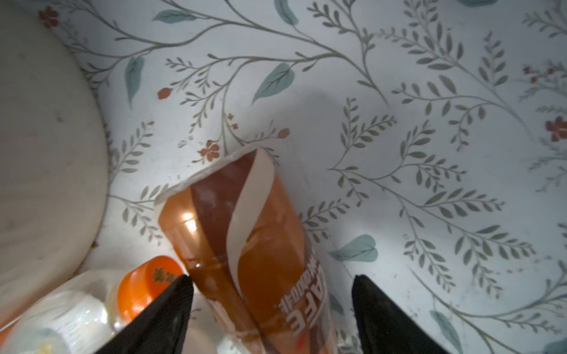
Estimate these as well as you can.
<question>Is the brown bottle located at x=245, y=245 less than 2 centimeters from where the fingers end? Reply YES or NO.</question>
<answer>NO</answer>
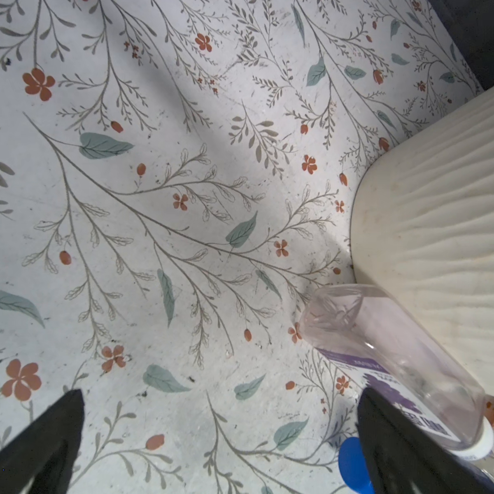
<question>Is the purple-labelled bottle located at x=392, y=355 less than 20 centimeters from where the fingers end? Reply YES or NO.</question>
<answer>YES</answer>
